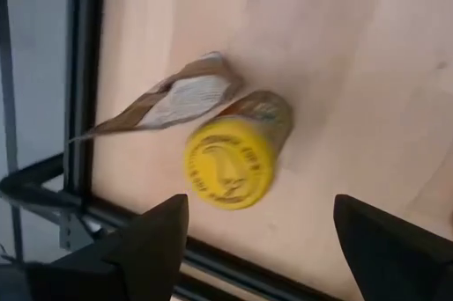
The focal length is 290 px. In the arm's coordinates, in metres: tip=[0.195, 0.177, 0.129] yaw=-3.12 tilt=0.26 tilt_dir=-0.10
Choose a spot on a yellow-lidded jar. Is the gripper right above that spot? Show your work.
Yellow-lidded jar: at (226, 164)
Going straight down, the gripper lands at: (275, 179)
Offset right in the picture ≈ -0.024 m
Offset up in the picture ≈ 0.008 m
Picture right, in the arm's axes = (cos(yaw), sin(yaw)) = (cos(-3.12), sin(-3.12)) = (-1.000, -0.022)
Picture up, in the arm's axes = (-sin(yaw), cos(yaw)) = (0.022, -1.000)
Move = offset right * picture right + offset up * picture up = -0.024 * (-1.000, -0.022) + 0.008 * (0.022, -1.000) = (0.024, -0.007) m
Goal = tip + move = (0.195, 0.177) + (0.024, -0.007) = (0.219, 0.170) m
Distance to move = sqrt(0.024^2 + (-0.007)^2) = 0.025 m
Lined up (within 0.02 m)? 0.025 >= 0.02, so no
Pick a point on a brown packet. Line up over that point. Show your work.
Brown packet: at (168, 98)
Going straight down, the gripper lands at: (275, 179)
Offset right in the picture ≈ -0.067 m
Offset up in the picture ≈ 0.035 m
Picture right, in the arm's axes = (cos(yaw), sin(yaw)) = (cos(-3.12), sin(-3.12)) = (-1.000, -0.022)
Picture up, in the arm's axes = (-sin(yaw), cos(yaw)) = (0.022, -1.000)
Move = offset right * picture right + offset up * picture up = -0.067 * (-1.000, -0.022) + 0.035 * (0.022, -1.000) = (0.068, -0.034) m
Goal = tip + move = (0.195, 0.177) + (0.068, -0.034) = (0.263, 0.143) m
Distance to move = sqrt(0.068^2 + (-0.034)^2) = 0.076 m
Lined up before moving (within 0.02 m)? 0.076 >= 0.02, so no
